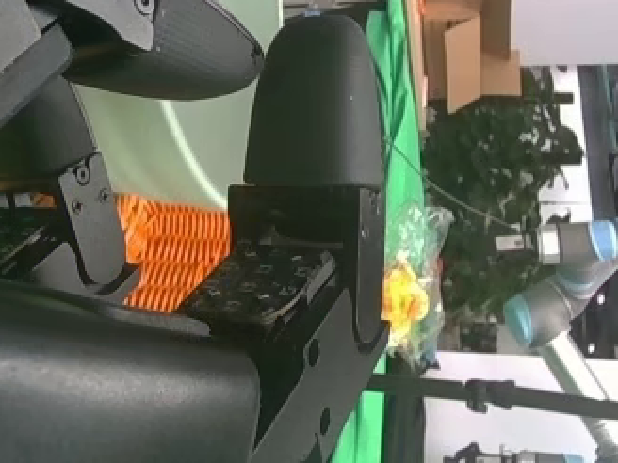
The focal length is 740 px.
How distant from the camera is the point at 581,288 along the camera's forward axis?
4.815 feet

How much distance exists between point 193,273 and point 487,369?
169.0cm

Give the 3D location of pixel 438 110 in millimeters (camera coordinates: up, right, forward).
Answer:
(468, 492, 2819)

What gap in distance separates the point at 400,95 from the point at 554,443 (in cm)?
101.4

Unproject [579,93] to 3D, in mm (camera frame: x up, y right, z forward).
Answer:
(1026, 1989, 5452)

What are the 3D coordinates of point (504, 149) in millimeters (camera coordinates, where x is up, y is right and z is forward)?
(618, 1451, 5534)

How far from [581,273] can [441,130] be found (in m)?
3.77

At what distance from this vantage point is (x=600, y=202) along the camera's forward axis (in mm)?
5781

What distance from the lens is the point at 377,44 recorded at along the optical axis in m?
1.40

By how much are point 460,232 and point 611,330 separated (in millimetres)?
5256

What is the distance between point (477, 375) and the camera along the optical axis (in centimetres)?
210.0

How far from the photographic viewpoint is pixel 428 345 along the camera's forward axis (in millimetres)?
1340

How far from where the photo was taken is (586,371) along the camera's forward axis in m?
1.75

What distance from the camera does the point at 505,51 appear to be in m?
2.68

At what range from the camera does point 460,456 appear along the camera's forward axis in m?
1.59

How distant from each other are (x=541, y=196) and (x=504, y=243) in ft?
13.98

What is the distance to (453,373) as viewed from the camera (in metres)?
2.11
